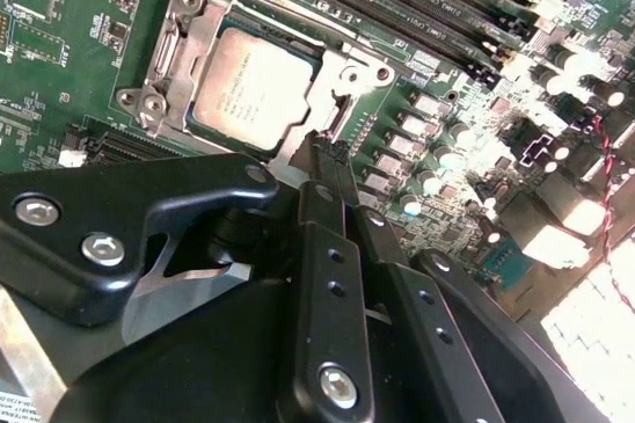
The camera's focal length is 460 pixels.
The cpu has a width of 4 cm.
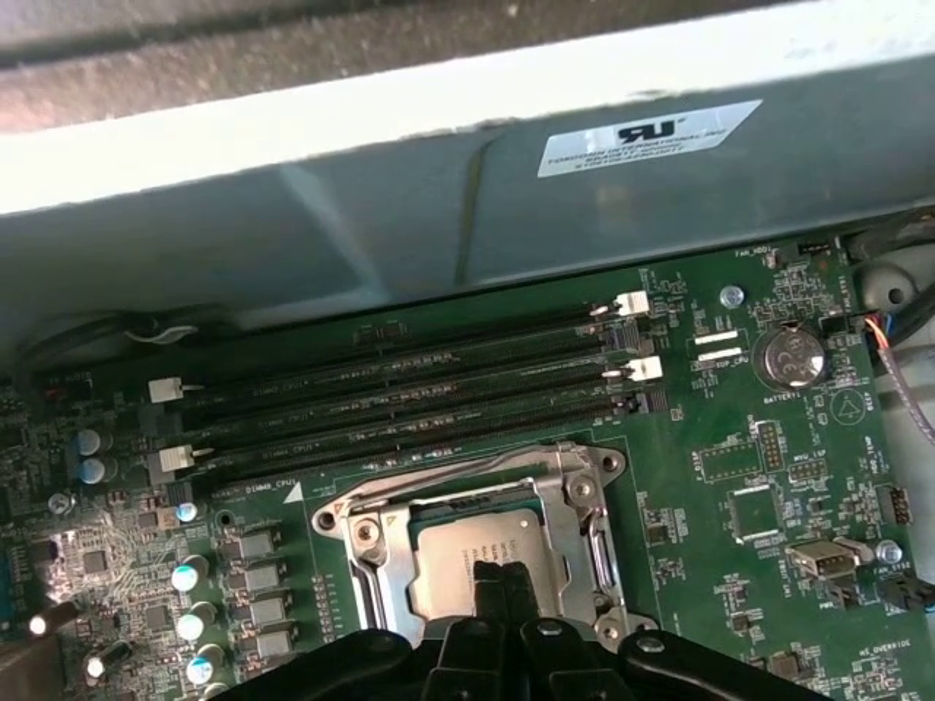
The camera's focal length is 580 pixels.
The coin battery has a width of 2 cm.
